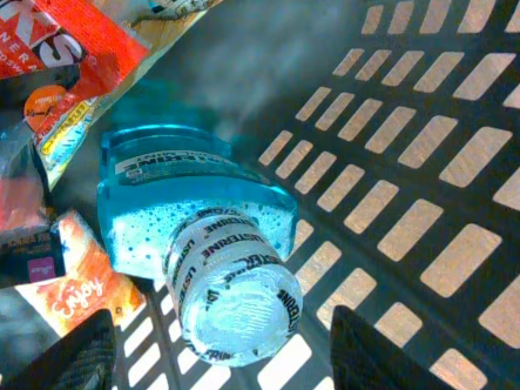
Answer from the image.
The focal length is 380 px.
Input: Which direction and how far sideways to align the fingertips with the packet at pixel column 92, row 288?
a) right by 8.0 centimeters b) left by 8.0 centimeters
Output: b)
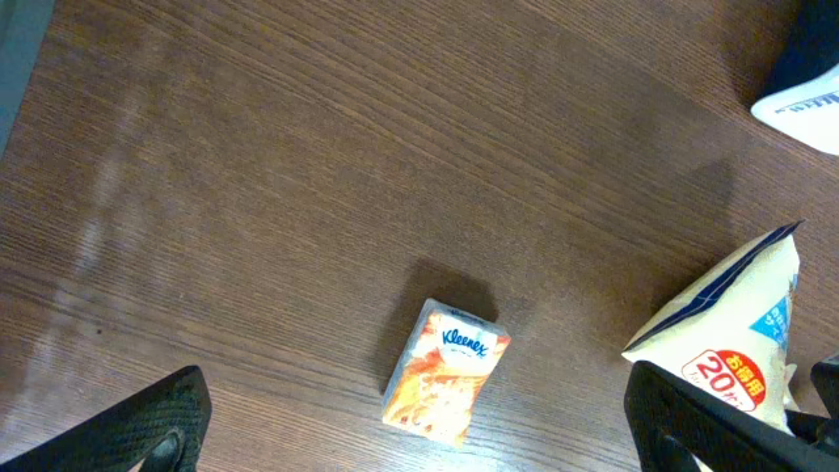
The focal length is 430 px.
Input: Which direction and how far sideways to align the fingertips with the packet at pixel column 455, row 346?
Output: right by 1.9 centimeters
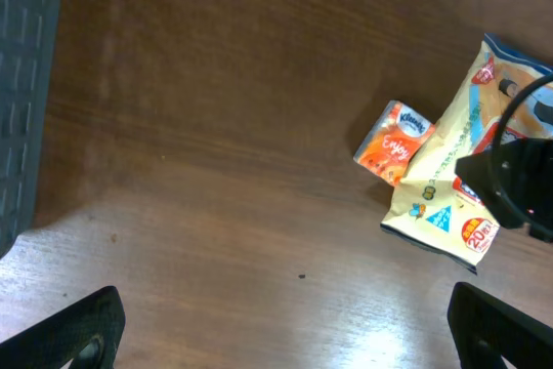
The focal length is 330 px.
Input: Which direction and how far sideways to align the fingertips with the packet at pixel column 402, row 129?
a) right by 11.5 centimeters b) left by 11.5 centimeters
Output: a)
